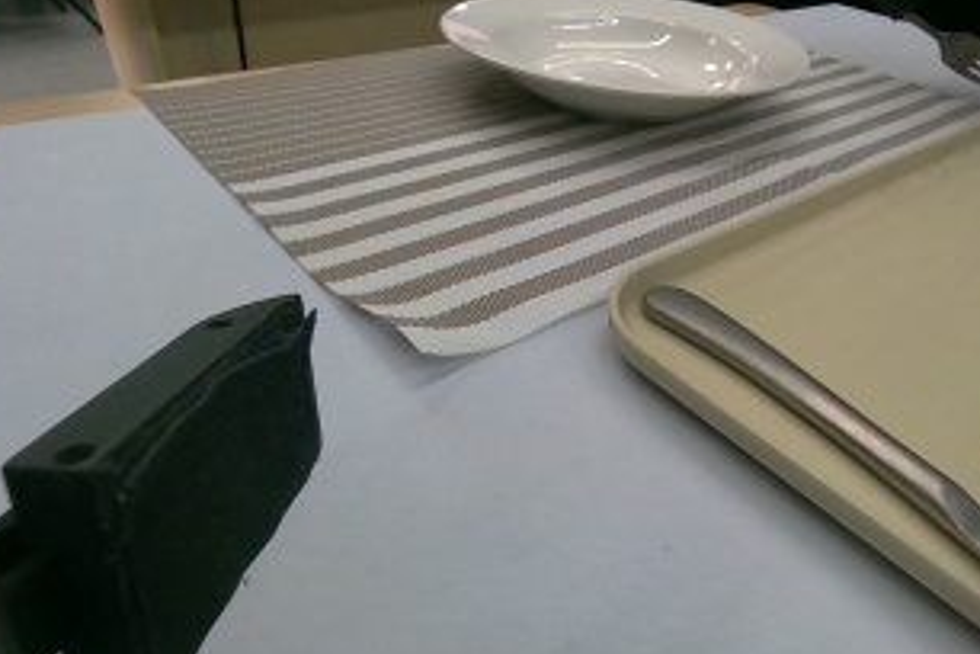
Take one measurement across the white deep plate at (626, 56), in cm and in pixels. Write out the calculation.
Actual span ≈ 18.8 cm
Edge pixels: (451, 39), (801, 74)
Apparent span = √((801 − 451)² + (74 − 39)²) = 352 px
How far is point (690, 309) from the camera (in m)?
0.227
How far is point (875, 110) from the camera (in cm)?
44.2
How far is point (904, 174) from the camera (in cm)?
34.5
